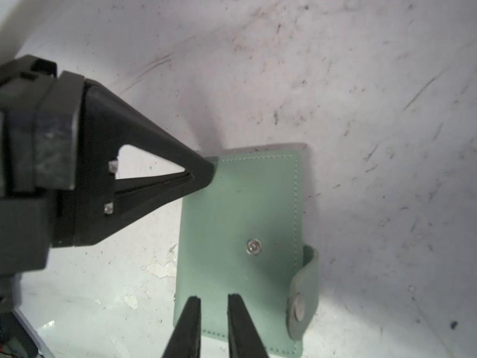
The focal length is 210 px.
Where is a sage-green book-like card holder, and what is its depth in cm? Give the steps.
Location: (248, 206)
Edges: (178, 246), (316, 256)
Size in pixels = sqrt((316 - 178)**2 + (256 - 246)**2) = 138 px
Actual size ~ 8.3 cm
Depth = focal length * actual size / size in pixels = 210 * 8.3 / 138 = 12.6 cm
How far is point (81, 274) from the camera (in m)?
0.217
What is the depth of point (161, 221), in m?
0.170
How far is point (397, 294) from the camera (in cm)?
10.5
